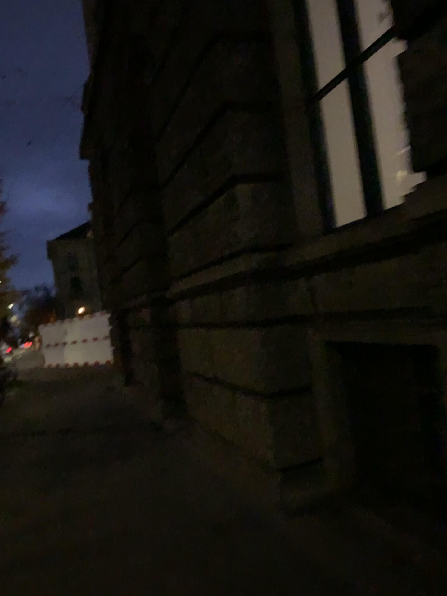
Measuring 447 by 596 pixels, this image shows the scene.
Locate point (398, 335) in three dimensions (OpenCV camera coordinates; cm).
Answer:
(94, 23, 266)

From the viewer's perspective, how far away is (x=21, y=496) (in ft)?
14.7

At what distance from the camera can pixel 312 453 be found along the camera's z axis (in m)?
3.49

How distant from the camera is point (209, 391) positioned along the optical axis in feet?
15.0

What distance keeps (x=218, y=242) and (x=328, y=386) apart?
1.40 m

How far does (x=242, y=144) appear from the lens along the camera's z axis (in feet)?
11.3

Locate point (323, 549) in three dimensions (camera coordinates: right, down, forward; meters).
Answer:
(0.56, 1.43, 2.77)

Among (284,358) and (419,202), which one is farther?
(284,358)

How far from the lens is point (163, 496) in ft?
13.5

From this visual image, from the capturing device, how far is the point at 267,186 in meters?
3.52

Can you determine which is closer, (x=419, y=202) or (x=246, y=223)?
(x=419, y=202)

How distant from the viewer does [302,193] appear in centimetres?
356

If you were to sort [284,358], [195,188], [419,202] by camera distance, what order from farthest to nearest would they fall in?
1. [195,188]
2. [284,358]
3. [419,202]

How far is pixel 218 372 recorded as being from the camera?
167 inches

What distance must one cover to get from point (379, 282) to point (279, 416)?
4.44 feet

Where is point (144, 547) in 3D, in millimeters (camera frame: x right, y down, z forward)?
(-500, 1637, 3189)

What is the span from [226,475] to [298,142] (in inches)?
109

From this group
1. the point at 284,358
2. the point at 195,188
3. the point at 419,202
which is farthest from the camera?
the point at 195,188

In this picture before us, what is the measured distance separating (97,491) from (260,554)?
2063mm

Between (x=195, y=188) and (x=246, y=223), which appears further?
(x=195, y=188)

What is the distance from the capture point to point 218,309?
4.02 metres

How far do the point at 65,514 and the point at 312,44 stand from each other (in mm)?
4103

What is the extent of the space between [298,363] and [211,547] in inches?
50.8
